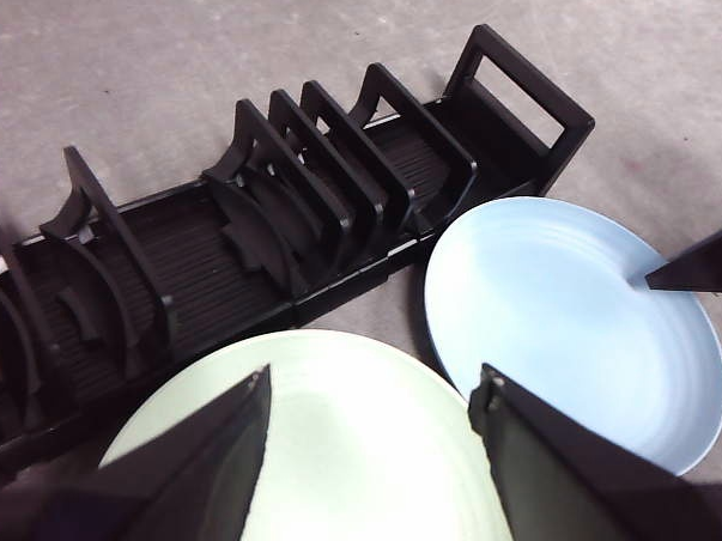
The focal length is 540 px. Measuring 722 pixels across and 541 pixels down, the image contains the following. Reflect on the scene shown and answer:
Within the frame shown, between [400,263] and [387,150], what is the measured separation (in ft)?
0.334

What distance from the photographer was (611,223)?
0.401 metres

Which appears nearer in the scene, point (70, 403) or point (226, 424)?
point (226, 424)

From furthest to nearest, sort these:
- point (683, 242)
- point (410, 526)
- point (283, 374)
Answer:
point (683, 242), point (283, 374), point (410, 526)

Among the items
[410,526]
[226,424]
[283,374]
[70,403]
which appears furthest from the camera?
[283,374]

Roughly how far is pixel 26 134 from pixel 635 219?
45.8cm

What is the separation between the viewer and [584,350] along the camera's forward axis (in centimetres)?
35.8

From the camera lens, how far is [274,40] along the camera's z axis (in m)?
0.487

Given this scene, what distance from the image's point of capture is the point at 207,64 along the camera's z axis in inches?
17.79

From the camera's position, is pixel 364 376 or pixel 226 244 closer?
pixel 364 376

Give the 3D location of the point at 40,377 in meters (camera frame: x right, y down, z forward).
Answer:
(-0.149, 0.050, 0.258)

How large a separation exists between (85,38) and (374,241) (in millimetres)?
305

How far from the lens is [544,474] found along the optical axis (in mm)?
93

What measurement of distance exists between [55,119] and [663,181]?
492 mm

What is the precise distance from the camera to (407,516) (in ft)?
0.914

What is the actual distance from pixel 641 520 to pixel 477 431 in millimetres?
68

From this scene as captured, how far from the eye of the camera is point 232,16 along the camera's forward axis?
0.496 meters

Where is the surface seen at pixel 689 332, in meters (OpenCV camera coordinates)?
(0.222, 0.042, 0.364)

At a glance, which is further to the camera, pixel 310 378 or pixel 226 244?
pixel 226 244

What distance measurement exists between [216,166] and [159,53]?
0.158 m

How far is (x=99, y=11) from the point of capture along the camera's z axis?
0.462 m

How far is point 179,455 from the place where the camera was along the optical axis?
8.9cm

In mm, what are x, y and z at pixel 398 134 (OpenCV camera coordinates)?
(29, -106, 424)
